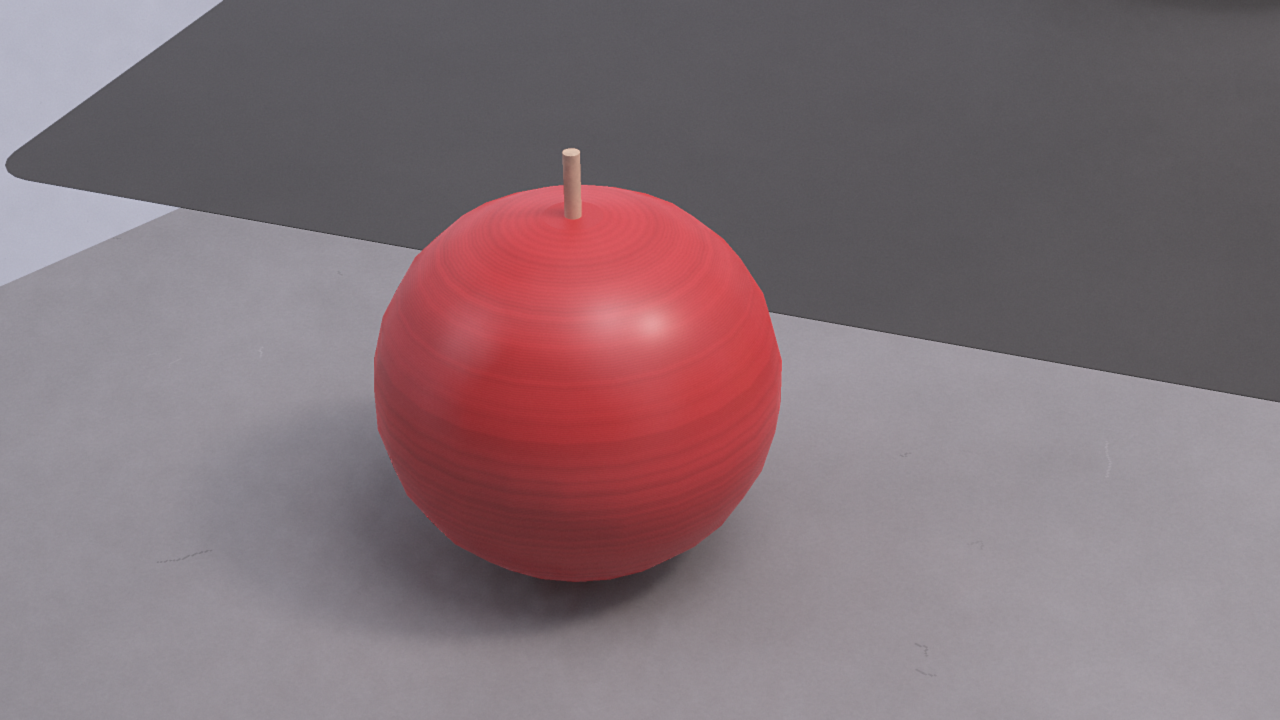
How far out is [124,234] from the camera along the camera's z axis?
0.414m

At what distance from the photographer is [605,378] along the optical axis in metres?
0.284

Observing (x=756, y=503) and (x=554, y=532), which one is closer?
(x=554, y=532)

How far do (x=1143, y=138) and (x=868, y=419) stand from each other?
0.128 meters

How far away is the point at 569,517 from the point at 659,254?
0.129 feet

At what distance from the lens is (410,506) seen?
1.101ft

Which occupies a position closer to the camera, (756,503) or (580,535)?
(580,535)

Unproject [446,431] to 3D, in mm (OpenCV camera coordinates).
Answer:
(-27, 10, 290)

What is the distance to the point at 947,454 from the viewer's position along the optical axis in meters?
0.347

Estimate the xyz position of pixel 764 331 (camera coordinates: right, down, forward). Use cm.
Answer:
(1.8, -0.4, 30.3)

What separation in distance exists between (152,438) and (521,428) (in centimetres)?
9.5

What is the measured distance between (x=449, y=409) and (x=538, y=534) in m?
0.022

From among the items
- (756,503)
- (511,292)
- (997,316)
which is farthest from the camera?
(997,316)

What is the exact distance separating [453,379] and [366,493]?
5.7 centimetres

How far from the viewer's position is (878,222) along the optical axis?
41.5 cm

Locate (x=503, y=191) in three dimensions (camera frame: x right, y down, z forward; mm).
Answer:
(-28, -35, 428)

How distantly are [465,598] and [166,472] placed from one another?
0.204 feet

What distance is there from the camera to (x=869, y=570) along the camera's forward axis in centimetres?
32.0

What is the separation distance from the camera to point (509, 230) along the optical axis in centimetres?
29.8

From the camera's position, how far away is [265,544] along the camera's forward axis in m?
0.327

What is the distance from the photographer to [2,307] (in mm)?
391

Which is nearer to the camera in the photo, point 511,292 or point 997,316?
point 511,292

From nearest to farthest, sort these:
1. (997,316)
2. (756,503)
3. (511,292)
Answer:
(511,292) < (756,503) < (997,316)
